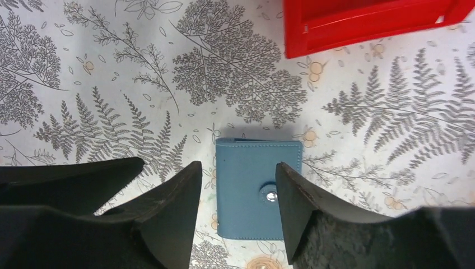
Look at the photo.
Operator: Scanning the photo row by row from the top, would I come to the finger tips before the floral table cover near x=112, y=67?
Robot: No.
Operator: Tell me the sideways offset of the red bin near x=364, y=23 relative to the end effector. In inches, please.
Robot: That's 3.3 inches right.
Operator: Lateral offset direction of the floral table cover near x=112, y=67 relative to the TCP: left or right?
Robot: Left, judging by the image.
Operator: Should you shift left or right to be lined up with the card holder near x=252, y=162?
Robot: Right, that's it.
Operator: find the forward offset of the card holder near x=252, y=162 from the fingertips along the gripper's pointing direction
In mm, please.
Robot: 39 millimetres more.
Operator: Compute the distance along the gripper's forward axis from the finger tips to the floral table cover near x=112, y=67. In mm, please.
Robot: Close to 106 millimetres.
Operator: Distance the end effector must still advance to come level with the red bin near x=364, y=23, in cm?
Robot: 7.7 centimetres in the pointing direction.
